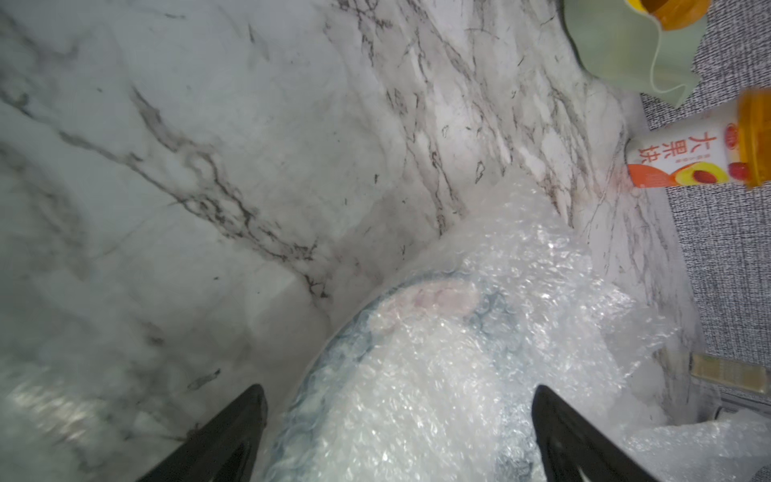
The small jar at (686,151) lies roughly 0.40 metres from the fingertips.
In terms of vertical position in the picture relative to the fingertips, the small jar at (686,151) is further up.
